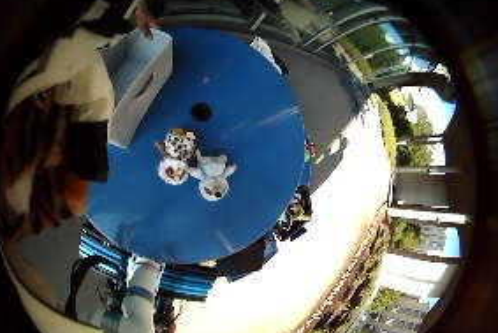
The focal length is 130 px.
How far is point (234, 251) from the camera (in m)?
0.490
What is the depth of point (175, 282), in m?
0.429
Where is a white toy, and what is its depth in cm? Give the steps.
Location: (213, 170)
Endpoints: (202, 196), (218, 155)
Size in pixels = √((218 - 202)² + (196 - 155)²) = 44 px
True size ≈ 13.1 cm
Distance from the camera = focal length · true size / size in pixels = 130 · 13.1 / 44 = 38.7 cm
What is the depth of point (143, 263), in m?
0.381
